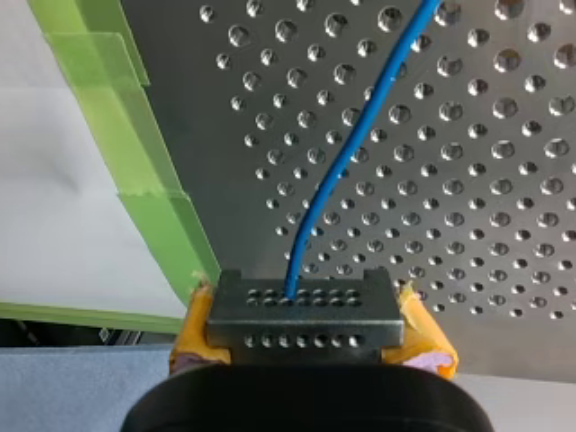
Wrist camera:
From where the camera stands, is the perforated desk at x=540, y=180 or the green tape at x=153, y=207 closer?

The perforated desk.

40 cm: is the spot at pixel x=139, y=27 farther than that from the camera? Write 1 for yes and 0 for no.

0

